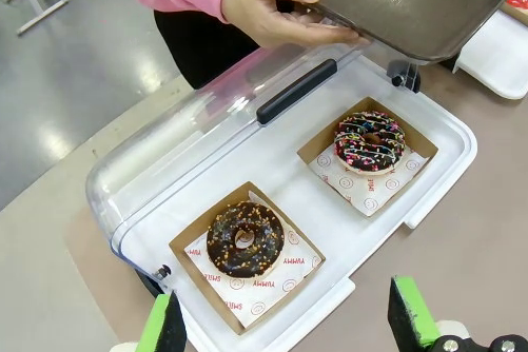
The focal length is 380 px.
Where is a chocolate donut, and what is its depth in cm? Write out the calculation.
Location: (250, 261)
Opposite edges: (245, 201), (245, 277)
Apparent span = 277 - 201 = 76 px
Physical span: about 9.0 cm
Distance from the camera = focal length * physical span / apparent span = 380 * 9.0 / 76 = 45.0 cm
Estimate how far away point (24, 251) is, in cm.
146.7
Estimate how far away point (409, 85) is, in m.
0.517
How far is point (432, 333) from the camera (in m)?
0.097
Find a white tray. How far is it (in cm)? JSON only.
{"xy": [265, 158], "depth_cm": 52.4}
